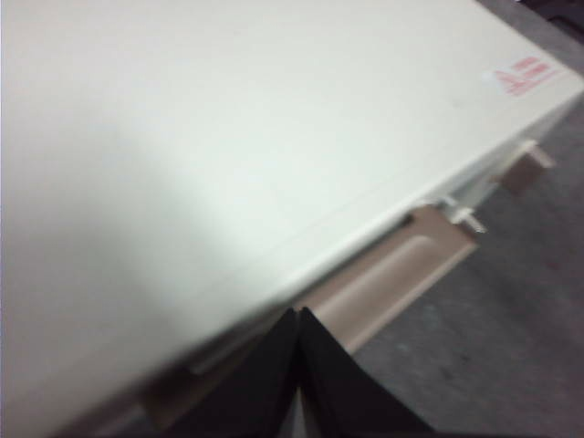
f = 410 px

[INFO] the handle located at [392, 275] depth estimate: 15.7 cm.
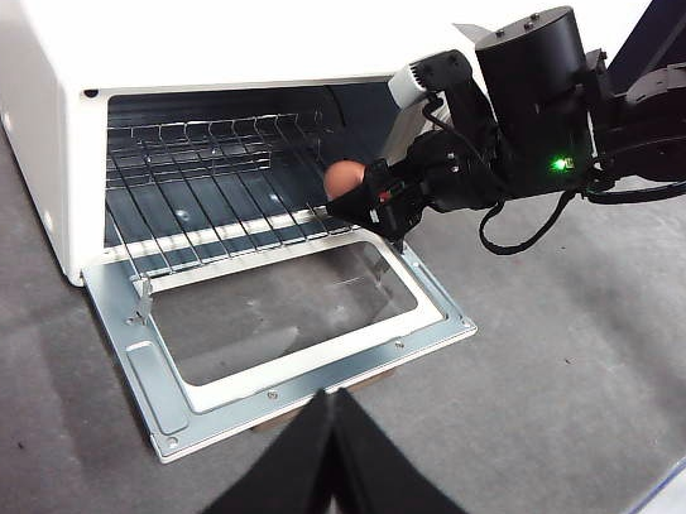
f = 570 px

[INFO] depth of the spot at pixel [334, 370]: 43.8 cm.
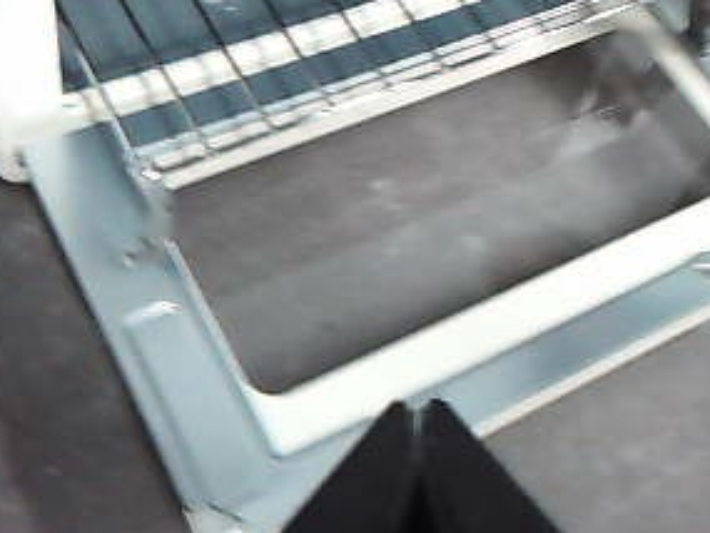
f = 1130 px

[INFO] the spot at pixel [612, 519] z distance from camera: 41.4 cm.
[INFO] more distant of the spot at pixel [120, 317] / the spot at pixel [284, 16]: The spot at pixel [284, 16].
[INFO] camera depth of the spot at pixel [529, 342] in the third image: 39.9 cm.
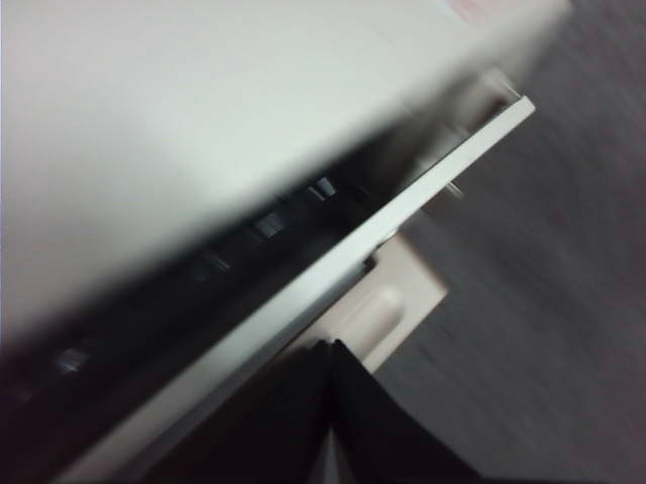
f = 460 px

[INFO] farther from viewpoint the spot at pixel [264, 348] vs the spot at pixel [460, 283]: The spot at pixel [460, 283].
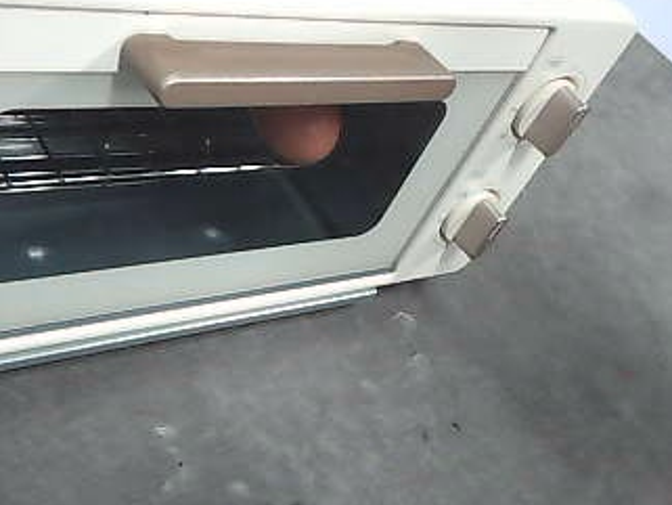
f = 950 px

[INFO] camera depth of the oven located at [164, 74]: 30.2 cm.
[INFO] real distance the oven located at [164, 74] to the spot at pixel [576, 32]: 23.1 cm.
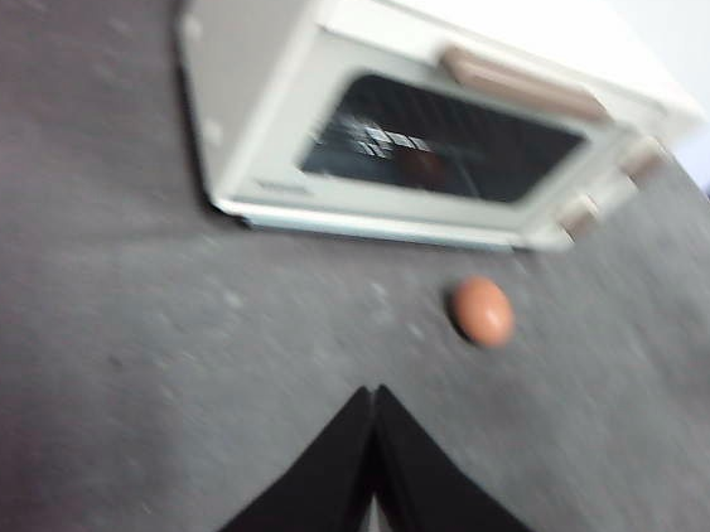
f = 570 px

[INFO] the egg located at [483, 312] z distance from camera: 46.4 cm.
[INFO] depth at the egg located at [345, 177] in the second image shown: 51.4 cm.
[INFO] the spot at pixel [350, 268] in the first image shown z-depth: 15.6 cm.
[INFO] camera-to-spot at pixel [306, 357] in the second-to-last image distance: 51.9 cm.
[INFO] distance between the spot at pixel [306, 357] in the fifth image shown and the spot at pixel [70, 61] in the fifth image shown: 25.4 cm.
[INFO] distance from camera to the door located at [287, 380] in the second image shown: 42.0 cm.
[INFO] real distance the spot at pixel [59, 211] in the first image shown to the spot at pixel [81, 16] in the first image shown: 10.5 cm.
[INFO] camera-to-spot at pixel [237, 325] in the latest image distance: 37.4 cm.
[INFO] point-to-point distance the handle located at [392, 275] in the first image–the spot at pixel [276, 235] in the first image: 4.9 cm.
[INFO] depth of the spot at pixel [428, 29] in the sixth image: 31.2 cm.
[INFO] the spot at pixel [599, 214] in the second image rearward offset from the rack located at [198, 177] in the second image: 24.7 cm.
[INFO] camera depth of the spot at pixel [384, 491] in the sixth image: 10.4 cm.
